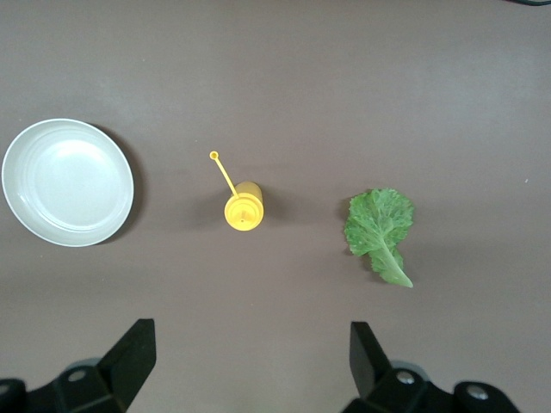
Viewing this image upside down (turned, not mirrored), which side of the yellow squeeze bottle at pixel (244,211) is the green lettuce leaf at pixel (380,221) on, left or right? left
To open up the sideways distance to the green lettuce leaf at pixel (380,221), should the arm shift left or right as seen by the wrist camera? left
